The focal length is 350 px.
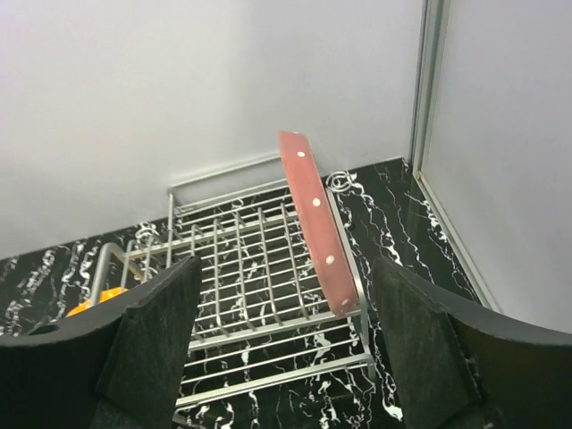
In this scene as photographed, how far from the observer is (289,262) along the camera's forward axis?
0.66 metres

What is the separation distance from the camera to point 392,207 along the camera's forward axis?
2.258ft

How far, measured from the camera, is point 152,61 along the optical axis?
0.52 meters

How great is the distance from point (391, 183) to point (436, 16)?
31.2 cm

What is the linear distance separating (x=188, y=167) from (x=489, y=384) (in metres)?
0.69

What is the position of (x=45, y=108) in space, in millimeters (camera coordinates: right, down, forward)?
(-390, -175, 551)

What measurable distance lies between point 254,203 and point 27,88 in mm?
432

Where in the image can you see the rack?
(361,334)

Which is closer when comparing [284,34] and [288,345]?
[284,34]

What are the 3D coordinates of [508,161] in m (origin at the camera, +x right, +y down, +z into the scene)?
(0.283, -0.074, 0.448)

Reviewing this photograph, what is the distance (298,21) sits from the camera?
510 millimetres

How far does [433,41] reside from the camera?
0.54 metres

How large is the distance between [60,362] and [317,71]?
59.0 centimetres

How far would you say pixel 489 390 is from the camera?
2.43 inches

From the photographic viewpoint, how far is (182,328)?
12.0 cm

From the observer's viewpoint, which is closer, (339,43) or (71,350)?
(71,350)

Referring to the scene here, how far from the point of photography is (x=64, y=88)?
531mm
